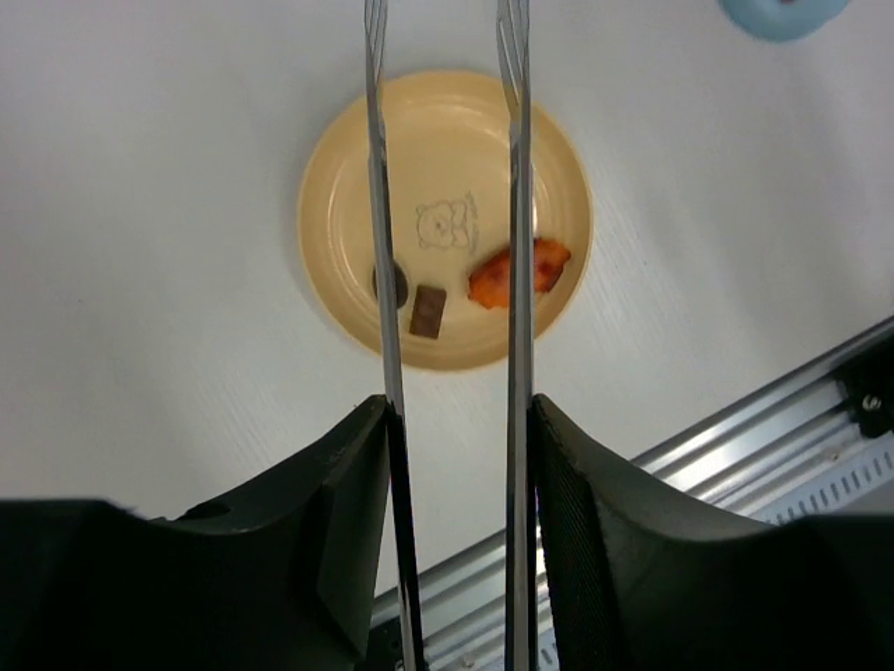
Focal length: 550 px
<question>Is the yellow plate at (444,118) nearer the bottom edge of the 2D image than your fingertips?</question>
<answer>Nope</answer>
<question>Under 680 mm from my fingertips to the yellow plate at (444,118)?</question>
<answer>Yep</answer>
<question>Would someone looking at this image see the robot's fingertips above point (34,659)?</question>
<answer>Yep</answer>
